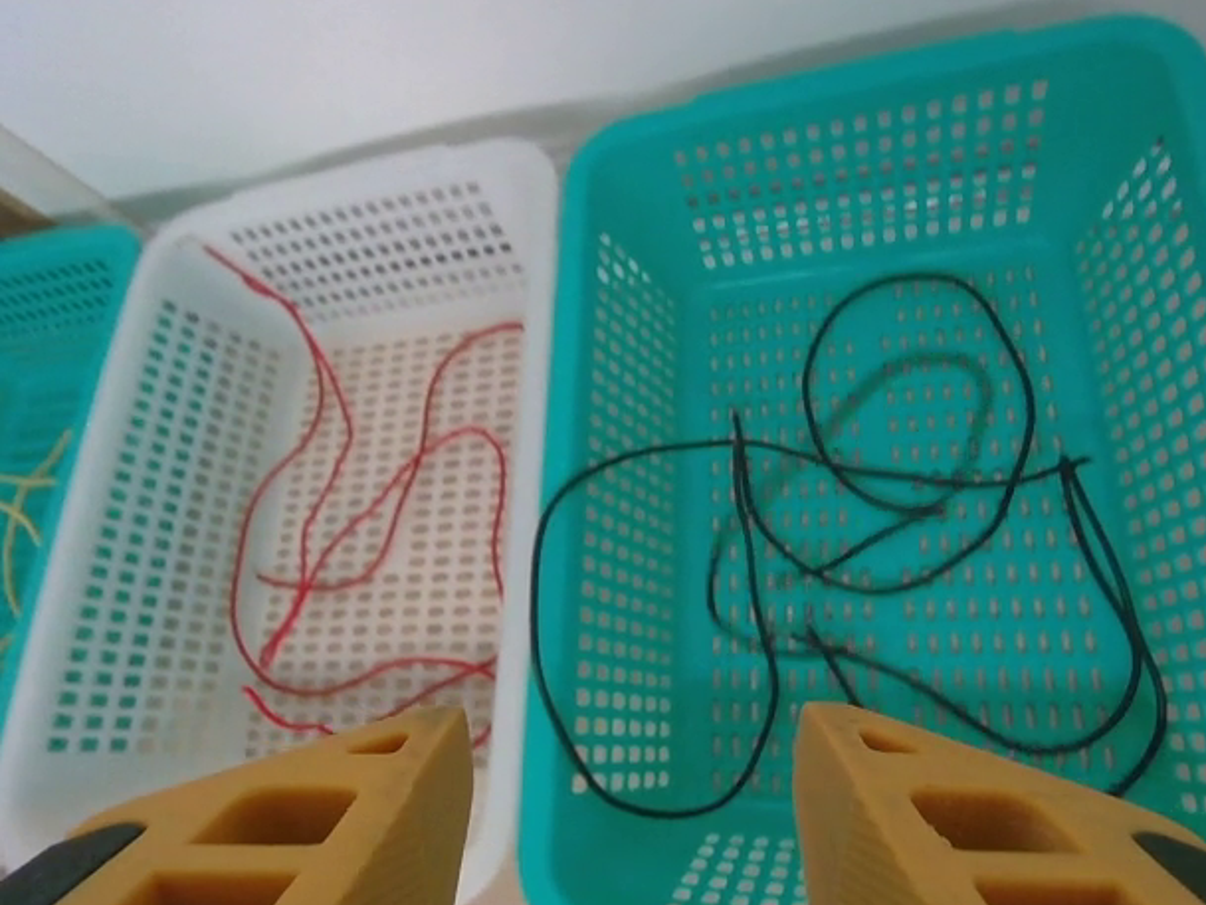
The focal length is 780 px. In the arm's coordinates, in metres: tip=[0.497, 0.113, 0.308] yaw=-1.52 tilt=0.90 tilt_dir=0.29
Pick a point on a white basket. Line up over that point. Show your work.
White basket: pixel (402, 254)
Where the gripper would land: (823, 771)
Gap right in the image ≈ -0.210 m
Gap up in the image ≈ 0.281 m
Image right, in the arm's axes = (cos(yaw), sin(yaw)) = (cos(-1.52), sin(-1.52)) = (0.051, -0.999)
Image up, in the arm's axes = (-sin(yaw), cos(yaw)) = (0.999, 0.051)
Move = gap right × image right + gap up × image up = -0.210 × (0.051, -0.999) + 0.281 × (0.999, 0.051) = (0.270, 0.224) m
New position = tip + move = (0.497, 0.113) + (0.270, 0.224) = (0.767, 0.337) m
Distance to move = √(0.270² + 0.224²) = 0.351 m
Lined up before the move (within 0.02 m)? 0.351 ≥ 0.02, so no
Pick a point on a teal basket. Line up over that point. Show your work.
Teal basket: pixel (1054, 167)
Where the gripper would land: (823, 771)
Gap right in the image ≈ 0.134 m
Gap up in the image ≈ 0.259 m
Image right, in the arm's axes = (cos(yaw), sin(yaw)) = (cos(-1.52), sin(-1.52)) = (0.051, -0.999)
Image up, in the arm's axes = (-sin(yaw), cos(yaw)) = (0.999, 0.051)
Move = gap right × image right + gap up × image up = 0.134 × (0.051, -0.999) + 0.259 × (0.999, 0.051) = (0.266, -0.121) m
New position = tip + move = (0.497, 0.113) + (0.266, -0.121) = (0.763, -0.008) m
Distance to move = √(0.266² + (-0.121)²) = 0.292 m
Lined up before the move (within 0.02 m)? 0.292 ≥ 0.02, so no
